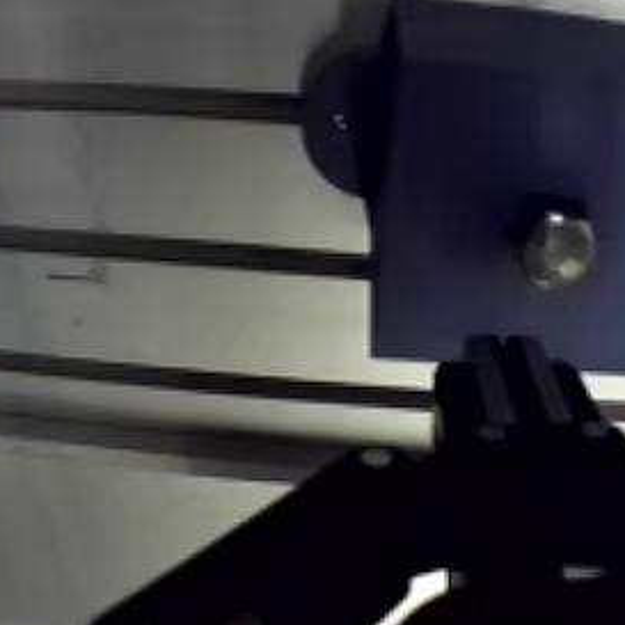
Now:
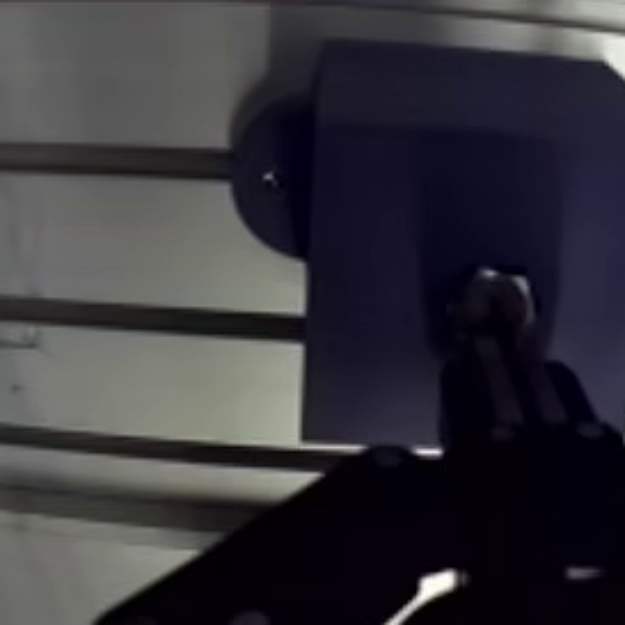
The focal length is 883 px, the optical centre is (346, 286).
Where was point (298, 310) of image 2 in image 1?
[363, 249]
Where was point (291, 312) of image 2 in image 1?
[357, 251]
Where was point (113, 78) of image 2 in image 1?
[191, 25]
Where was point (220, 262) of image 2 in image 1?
[287, 201]
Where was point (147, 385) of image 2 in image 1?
[207, 319]
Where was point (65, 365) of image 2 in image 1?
[128, 298]
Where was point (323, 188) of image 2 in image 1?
[406, 119]
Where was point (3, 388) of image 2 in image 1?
[65, 321]
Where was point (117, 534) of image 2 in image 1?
[169, 466]
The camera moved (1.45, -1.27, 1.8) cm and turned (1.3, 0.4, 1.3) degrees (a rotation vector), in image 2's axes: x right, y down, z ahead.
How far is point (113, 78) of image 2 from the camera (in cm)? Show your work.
Match in image 1: (191, 25)
Lens distortion: too large to triangulate
Depth ~ 22.4 cm
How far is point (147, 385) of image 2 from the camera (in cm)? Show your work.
Match in image 1: (207, 319)
Lens distortion: small
With the camera's turn undone = (207, 319) rotated by (-1.3, -0.4, -1.3) degrees = (202, 342)
Shift in x = 202 - 147 = 55 px
Pixels from centre = 202 - 346 = -144 px
Depth = (focal length * move right - pixels from centre * move ahead) / shift = (883 * 1.45 - (-144) * 1.8) / 55 = (1280.35 - (-259.2)) / 55 = 1539.55 / 55 = 28.0 cm
